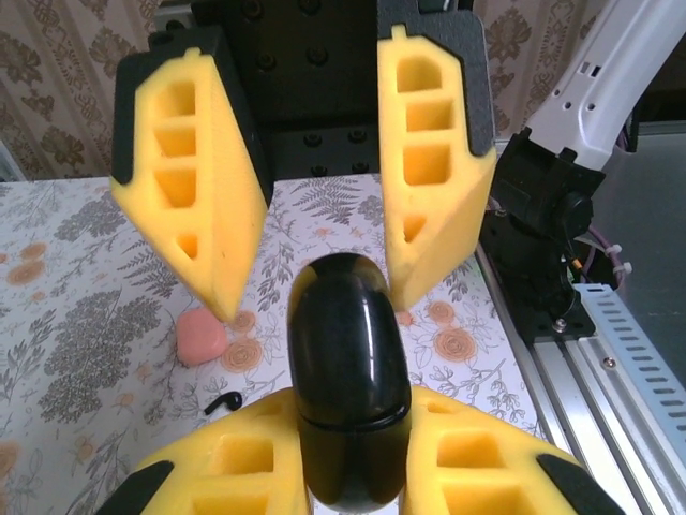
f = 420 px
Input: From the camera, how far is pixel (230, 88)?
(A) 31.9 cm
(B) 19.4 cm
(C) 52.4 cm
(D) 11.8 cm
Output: D
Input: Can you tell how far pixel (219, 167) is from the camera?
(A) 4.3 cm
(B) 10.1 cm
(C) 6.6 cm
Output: B
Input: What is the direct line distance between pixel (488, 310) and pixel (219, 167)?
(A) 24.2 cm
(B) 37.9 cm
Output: B
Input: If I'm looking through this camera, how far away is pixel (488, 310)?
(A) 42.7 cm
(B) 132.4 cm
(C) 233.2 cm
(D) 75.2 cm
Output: A
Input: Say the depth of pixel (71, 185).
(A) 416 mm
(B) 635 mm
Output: B
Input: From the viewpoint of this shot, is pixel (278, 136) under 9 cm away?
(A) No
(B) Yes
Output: A
